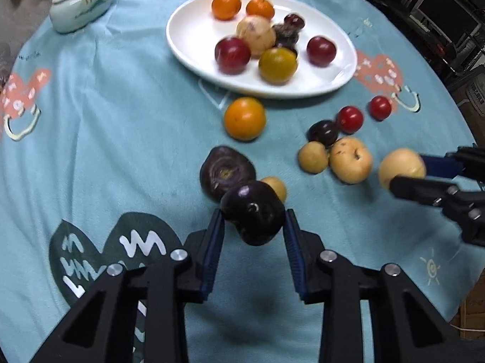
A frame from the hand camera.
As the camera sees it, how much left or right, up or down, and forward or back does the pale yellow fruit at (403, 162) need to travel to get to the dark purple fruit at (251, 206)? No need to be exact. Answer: left 11cm, down 2cm, back 2cm
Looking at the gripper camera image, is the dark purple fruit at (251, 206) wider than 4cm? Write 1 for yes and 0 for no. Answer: 0
